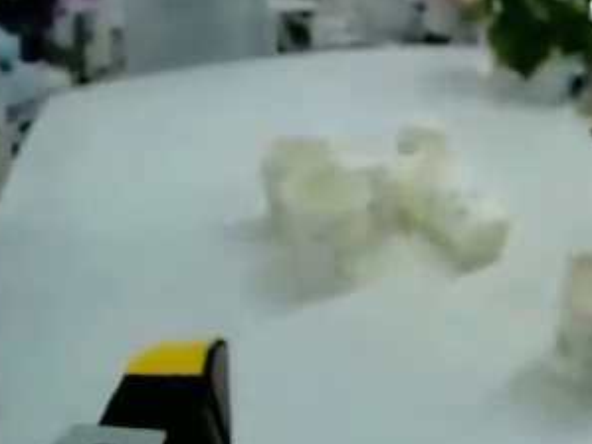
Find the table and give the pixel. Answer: x=137, y=250
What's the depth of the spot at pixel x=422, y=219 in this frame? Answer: ~391 mm
